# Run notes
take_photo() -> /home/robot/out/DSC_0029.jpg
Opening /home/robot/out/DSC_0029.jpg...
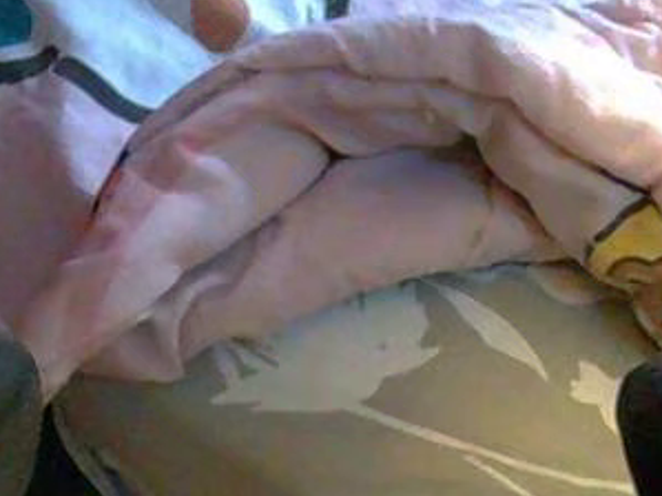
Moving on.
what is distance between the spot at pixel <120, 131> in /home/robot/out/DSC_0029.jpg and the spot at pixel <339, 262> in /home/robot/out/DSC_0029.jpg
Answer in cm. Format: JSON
{"estimate_cm": 9.6}
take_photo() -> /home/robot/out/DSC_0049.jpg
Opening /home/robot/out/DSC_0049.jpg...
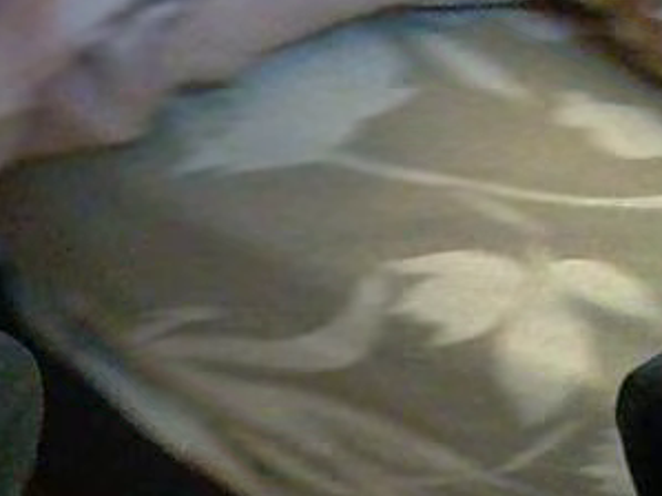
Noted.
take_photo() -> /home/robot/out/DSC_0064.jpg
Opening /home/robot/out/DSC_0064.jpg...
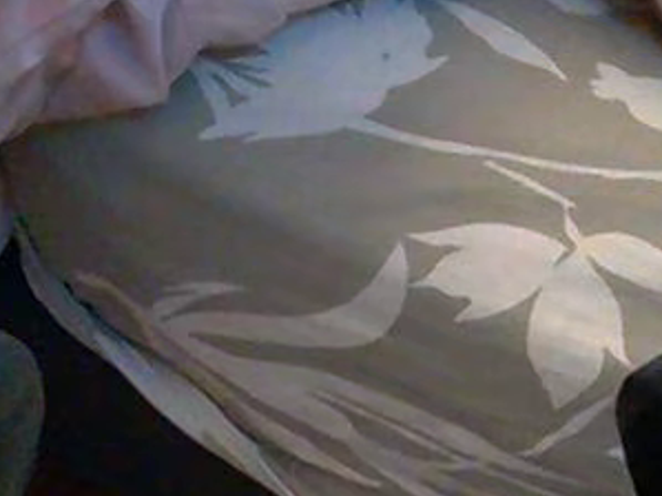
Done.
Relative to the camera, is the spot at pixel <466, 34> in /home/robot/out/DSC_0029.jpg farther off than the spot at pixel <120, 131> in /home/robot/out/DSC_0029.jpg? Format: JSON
{"estimate": false}
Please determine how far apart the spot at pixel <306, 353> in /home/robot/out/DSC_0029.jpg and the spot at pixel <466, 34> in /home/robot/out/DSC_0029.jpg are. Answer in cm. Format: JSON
{"estimate_cm": 12.2}
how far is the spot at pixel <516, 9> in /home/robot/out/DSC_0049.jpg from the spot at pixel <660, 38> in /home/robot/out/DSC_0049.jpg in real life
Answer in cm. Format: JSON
{"estimate_cm": 5.3}
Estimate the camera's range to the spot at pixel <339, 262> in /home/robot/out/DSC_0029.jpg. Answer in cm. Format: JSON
{"estimate_cm": 31.7}
